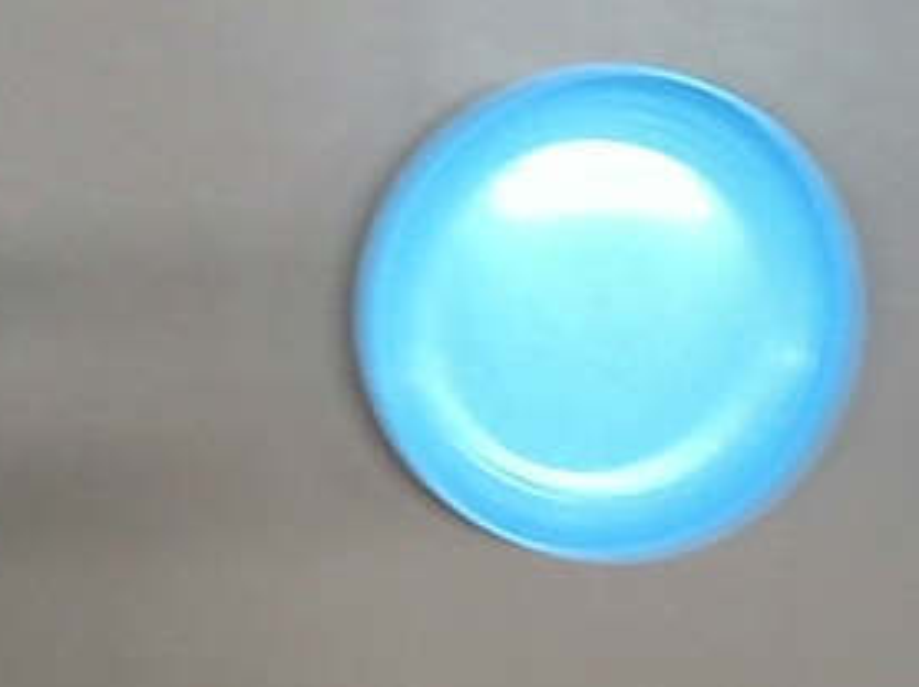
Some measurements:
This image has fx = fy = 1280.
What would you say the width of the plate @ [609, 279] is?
The plate @ [609, 279]: about 20.3 centimetres.
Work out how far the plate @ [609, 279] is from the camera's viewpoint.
I'd say 51.3 centimetres.
